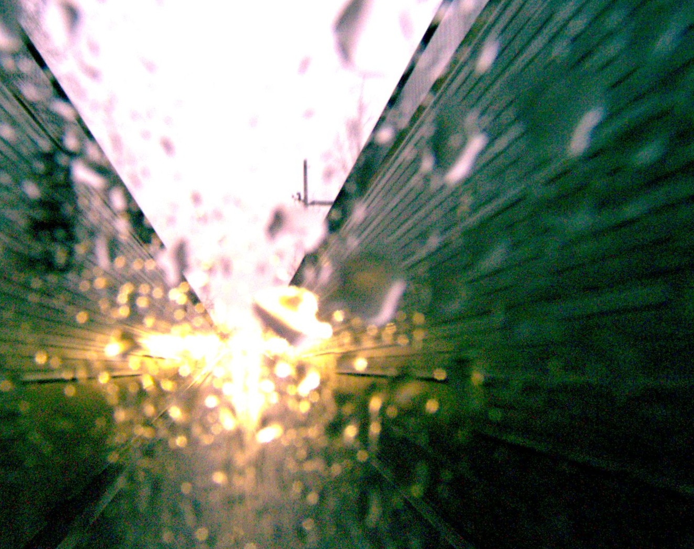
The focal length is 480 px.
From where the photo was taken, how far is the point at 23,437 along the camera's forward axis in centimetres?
484

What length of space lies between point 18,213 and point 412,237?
4.93 meters

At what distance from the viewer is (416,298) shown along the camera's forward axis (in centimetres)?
649

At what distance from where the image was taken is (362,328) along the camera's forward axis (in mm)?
9251

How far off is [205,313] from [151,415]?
78.8ft

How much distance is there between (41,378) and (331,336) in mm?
7842

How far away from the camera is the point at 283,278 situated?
1806 inches

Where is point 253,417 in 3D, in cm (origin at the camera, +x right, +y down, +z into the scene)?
(-172, 270, 873)

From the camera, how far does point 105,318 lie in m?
8.27

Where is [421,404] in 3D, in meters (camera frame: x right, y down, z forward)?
(0.94, 1.63, 6.16)

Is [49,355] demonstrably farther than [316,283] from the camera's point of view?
No

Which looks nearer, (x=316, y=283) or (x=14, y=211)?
(x=14, y=211)

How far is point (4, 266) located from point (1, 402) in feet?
4.91

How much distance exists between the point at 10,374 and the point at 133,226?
7689mm

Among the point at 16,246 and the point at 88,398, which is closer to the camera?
the point at 16,246

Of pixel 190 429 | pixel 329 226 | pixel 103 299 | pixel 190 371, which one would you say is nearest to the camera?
pixel 190 429

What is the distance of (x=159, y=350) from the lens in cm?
1363

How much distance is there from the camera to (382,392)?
793cm

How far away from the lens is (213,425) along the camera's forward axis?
8.01 meters

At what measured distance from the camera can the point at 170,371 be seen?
1560 centimetres

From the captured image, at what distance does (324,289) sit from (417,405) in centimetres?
733

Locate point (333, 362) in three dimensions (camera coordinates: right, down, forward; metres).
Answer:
(-0.30, 2.23, 12.11)

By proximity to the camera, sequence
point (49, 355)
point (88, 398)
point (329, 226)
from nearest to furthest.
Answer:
point (49, 355) < point (88, 398) < point (329, 226)
